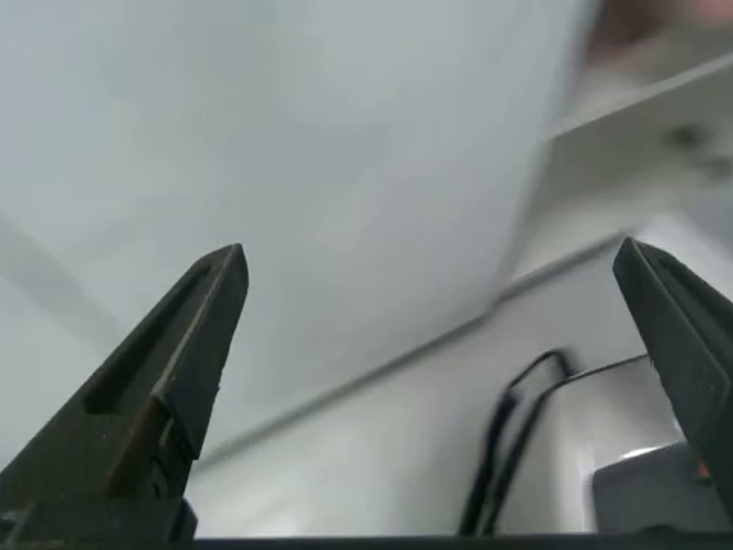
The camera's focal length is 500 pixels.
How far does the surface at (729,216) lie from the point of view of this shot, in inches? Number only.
27
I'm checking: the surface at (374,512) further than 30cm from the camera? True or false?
true
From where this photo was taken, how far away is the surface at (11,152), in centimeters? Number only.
22
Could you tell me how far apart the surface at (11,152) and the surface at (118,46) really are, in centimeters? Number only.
7
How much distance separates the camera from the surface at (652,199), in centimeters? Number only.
75
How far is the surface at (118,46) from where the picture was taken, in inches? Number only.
8
